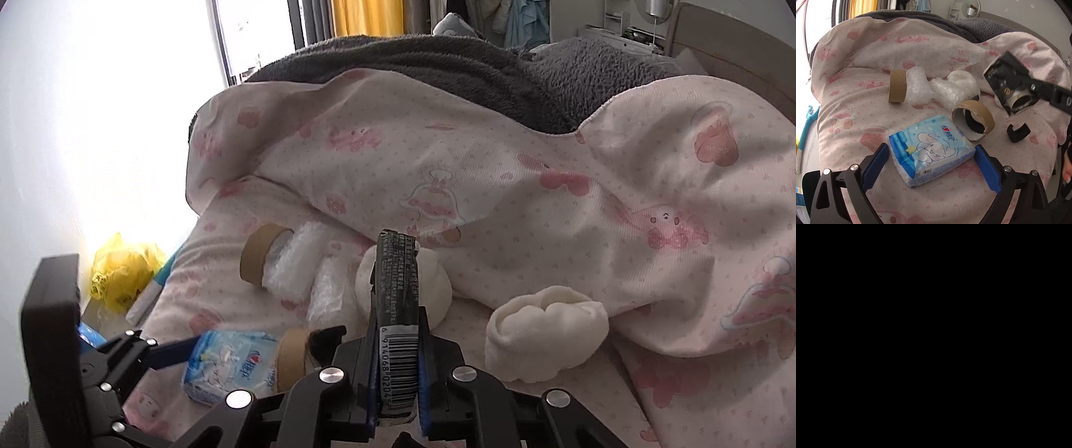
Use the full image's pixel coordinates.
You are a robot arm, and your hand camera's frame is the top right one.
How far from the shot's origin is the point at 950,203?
0.072 metres

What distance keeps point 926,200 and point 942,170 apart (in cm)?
3.1

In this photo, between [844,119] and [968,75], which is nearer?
[844,119]

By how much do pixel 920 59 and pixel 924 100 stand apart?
0.352ft

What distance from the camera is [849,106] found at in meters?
0.133

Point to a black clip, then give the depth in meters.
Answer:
[1017, 133], 0.142 meters

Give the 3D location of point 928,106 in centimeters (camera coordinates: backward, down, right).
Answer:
(-16.4, -0.7, -0.8)

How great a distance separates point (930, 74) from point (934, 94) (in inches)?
3.40

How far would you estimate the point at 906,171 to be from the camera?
76mm

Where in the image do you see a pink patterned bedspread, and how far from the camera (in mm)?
[845,95], 152 mm

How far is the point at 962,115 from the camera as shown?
14.8 cm

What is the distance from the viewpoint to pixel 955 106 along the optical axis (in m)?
0.143

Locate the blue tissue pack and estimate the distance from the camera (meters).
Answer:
(931,149), 0.092 meters

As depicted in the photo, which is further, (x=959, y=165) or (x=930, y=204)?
(x=959, y=165)

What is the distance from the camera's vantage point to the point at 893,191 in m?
0.074

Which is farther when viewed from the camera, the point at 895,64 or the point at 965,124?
the point at 895,64

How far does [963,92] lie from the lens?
148 millimetres

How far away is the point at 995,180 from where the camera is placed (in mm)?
62

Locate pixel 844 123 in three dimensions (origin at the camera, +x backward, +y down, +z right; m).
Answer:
(-0.113, 0.015, -0.119)

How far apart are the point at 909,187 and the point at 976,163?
7.2 centimetres
